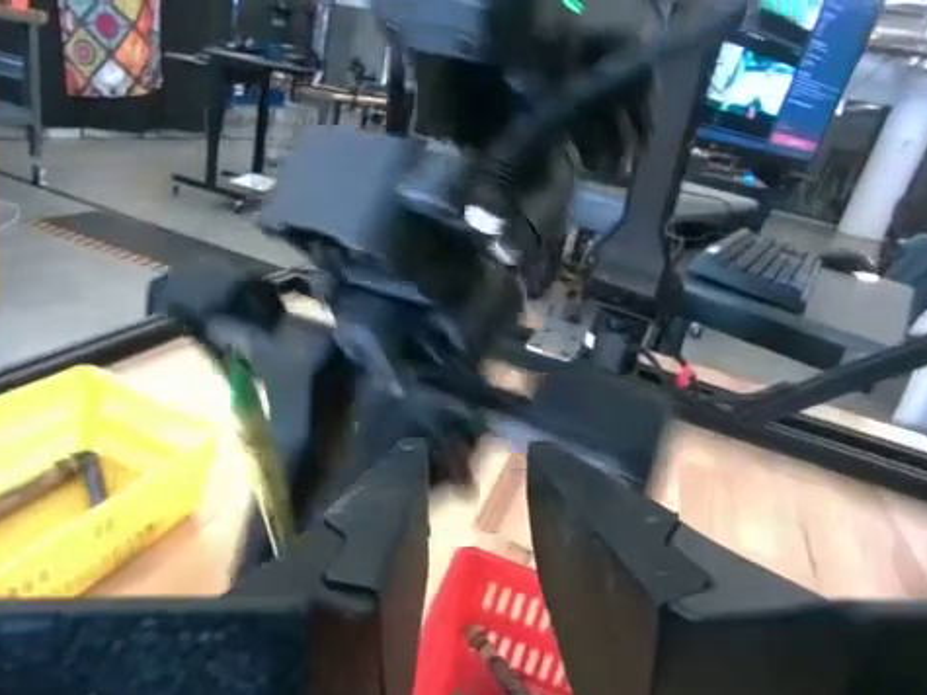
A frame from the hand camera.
the green crayon at (252, 434) forward separation from the fingertips along the tool axis (cm) = 8.3
the green crayon at (252, 434) left/right of gripper = left
